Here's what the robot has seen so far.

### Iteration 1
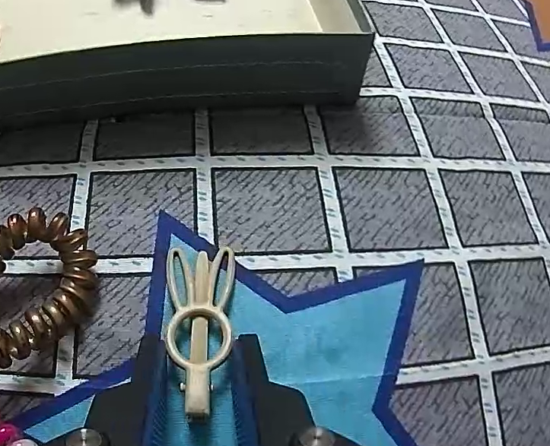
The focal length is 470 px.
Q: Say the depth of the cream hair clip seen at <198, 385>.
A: 4.7 inches
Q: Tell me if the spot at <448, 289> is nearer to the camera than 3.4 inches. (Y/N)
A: N
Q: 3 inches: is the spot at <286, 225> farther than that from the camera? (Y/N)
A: Y
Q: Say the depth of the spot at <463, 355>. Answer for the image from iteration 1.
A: 5.5 inches

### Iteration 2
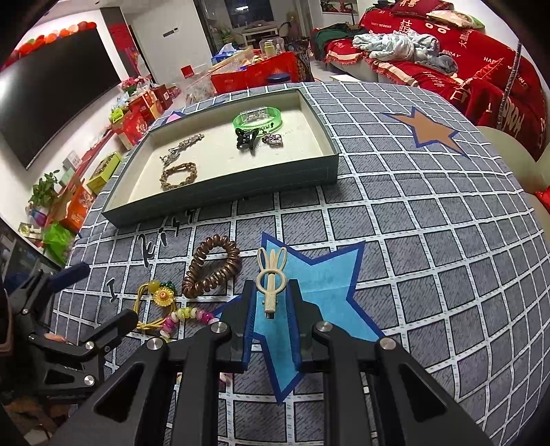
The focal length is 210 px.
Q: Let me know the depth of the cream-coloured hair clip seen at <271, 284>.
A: 5.1 inches
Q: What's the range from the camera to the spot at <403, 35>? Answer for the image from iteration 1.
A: 8.8 inches
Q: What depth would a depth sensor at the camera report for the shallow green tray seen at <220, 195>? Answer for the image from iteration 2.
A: 8.3 inches

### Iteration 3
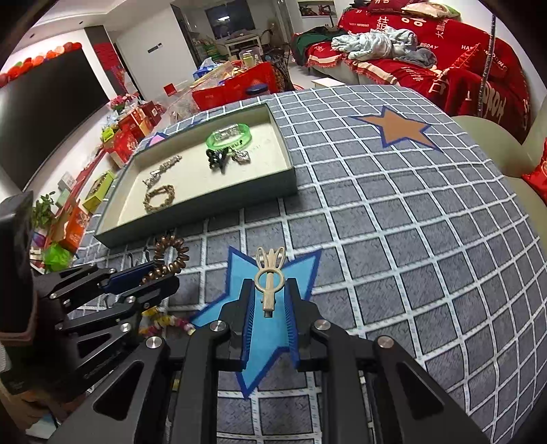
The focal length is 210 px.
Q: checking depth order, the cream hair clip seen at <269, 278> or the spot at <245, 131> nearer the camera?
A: The cream hair clip seen at <269, 278>
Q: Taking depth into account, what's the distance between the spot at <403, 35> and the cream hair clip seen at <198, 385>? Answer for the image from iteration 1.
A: 7.7 inches
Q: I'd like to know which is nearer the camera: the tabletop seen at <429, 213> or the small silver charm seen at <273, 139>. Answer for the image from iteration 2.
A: The tabletop

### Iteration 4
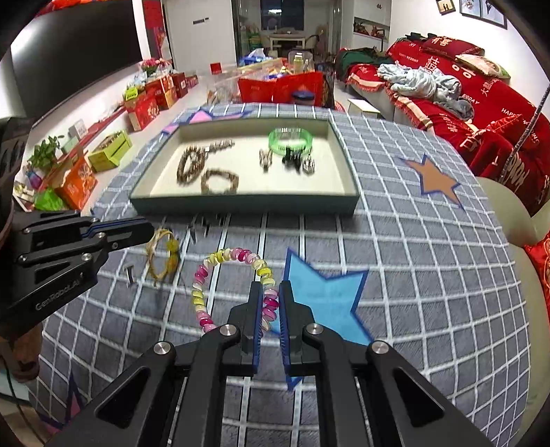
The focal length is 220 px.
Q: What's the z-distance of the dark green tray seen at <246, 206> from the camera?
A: 9.7 inches
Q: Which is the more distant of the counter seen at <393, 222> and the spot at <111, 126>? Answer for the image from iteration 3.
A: The spot at <111, 126>
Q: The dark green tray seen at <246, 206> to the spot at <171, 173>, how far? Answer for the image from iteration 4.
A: 6.4 inches
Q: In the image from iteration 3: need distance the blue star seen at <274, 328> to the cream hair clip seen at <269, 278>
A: 2.0 inches
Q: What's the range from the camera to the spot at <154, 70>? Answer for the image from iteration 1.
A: 6.2 inches
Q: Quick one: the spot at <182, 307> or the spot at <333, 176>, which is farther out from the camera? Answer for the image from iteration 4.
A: The spot at <333, 176>
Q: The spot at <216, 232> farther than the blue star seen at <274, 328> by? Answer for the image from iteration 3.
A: 2.6 inches
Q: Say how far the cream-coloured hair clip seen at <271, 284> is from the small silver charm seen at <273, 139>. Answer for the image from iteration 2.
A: 7.9 inches
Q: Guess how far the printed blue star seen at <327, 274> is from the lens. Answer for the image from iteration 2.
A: 6.2 inches
